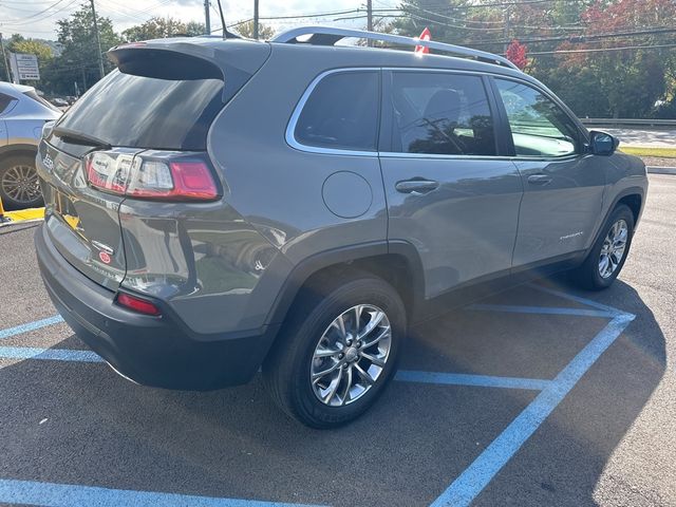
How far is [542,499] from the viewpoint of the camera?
234cm

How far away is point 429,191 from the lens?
2.79m

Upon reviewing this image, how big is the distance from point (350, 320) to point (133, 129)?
1378mm

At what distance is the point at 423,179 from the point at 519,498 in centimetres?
158

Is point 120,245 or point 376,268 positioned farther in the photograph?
point 376,268

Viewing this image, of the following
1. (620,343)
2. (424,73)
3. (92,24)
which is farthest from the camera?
(92,24)

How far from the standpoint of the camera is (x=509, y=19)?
4459cm

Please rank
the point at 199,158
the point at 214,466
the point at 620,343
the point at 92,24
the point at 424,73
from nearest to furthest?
1. the point at 199,158
2. the point at 214,466
3. the point at 424,73
4. the point at 620,343
5. the point at 92,24

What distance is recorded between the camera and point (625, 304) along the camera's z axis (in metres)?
4.51

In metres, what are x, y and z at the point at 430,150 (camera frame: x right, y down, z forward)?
(0.51, -0.57, 2.91)

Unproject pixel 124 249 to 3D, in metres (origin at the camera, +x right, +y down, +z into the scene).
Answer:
(-0.88, -0.02, 2.17)

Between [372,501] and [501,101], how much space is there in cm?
251

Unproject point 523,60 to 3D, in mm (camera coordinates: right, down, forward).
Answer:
(10321, -10733, 29312)

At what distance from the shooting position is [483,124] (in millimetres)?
3273

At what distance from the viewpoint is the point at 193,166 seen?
6.81 feet

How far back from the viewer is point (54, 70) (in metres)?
73.7

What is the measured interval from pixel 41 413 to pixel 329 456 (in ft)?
5.11

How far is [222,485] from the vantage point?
238 cm

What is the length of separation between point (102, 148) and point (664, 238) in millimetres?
6720

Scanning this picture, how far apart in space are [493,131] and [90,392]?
2877 millimetres

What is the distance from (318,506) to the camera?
2.28 meters

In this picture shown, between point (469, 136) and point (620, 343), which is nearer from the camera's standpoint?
point (469, 136)

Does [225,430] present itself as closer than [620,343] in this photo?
Yes
